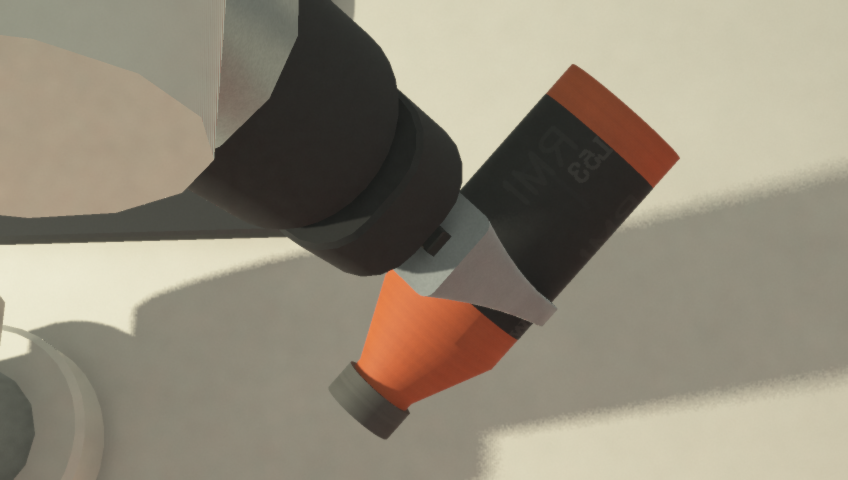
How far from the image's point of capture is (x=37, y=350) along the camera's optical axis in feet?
3.15

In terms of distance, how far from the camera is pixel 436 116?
997 millimetres

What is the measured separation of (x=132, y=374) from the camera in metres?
0.98

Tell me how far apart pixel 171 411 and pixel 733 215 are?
32.8cm

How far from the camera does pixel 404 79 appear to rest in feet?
3.31

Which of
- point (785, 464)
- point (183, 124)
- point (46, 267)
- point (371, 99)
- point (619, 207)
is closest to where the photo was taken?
point (183, 124)

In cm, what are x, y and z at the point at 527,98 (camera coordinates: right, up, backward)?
(5.9, 8.0, -98.8)

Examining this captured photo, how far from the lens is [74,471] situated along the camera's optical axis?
93.6cm

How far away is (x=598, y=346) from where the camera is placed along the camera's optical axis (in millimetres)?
929

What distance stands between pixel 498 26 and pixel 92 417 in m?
0.32

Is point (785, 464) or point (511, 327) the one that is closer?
point (511, 327)

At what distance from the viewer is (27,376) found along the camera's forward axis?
3.142 ft

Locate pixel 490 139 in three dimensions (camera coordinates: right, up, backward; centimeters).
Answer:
(3.8, 5.7, -98.4)

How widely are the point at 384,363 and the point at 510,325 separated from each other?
0.05m

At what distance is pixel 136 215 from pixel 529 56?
244 millimetres

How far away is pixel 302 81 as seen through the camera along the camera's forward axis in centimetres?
45.0

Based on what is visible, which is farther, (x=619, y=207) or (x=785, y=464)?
(x=785, y=464)

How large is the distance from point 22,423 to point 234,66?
0.56 metres

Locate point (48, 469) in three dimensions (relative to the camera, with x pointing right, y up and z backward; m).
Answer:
(-0.202, -0.123, -0.936)

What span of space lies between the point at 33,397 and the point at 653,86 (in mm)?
384

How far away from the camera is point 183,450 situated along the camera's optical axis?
96.0cm

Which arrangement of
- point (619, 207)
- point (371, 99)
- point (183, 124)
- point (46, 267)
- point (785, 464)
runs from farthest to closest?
1. point (46, 267)
2. point (785, 464)
3. point (619, 207)
4. point (371, 99)
5. point (183, 124)

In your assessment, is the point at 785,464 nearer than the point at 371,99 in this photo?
No
